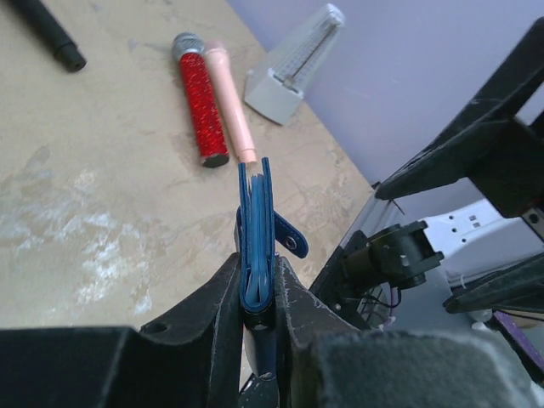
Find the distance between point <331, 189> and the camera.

65.3 cm

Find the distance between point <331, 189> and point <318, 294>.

23.4 cm

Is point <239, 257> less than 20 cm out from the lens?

Yes

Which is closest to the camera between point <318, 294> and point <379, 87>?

Point <318, 294>

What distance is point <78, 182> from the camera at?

35.3 cm

